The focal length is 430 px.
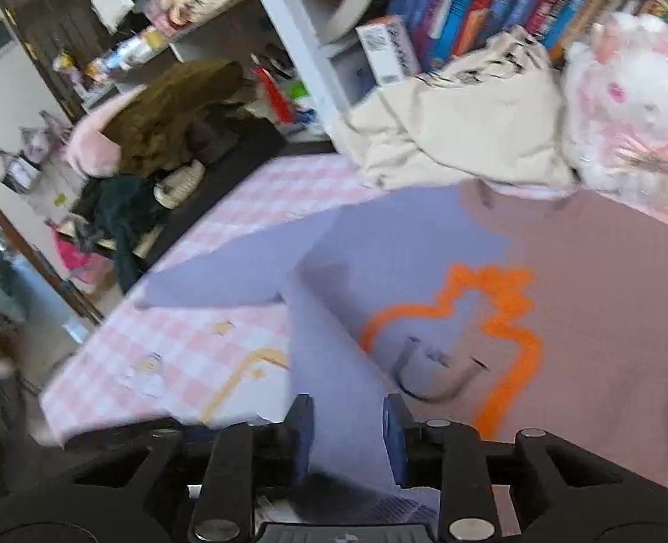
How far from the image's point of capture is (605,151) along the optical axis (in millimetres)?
344

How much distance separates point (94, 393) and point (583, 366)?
1.762ft

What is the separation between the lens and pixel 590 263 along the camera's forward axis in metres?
0.308

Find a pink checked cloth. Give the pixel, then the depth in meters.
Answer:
(265,193), 0.688 meters

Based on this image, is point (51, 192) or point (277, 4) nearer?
point (277, 4)

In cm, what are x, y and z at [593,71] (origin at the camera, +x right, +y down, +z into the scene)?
(23.3, -18.7, 31.1)

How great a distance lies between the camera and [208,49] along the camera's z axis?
86.0 cm

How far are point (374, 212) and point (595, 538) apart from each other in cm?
44.8

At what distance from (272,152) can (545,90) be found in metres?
0.525

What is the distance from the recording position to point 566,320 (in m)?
0.285

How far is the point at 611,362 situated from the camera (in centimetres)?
24.3

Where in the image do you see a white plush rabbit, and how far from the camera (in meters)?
(654, 107), 0.271 meters

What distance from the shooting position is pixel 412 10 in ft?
1.682

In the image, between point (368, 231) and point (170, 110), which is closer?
point (368, 231)

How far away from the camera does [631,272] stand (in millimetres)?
283

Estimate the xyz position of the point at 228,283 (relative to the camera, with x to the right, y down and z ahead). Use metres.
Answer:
(-0.130, 0.014, 0.521)

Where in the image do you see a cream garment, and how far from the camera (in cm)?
(462, 130), 47.5 cm

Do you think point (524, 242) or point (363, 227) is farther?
point (363, 227)

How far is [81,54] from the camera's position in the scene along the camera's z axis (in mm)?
1576

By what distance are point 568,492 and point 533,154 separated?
42.7cm
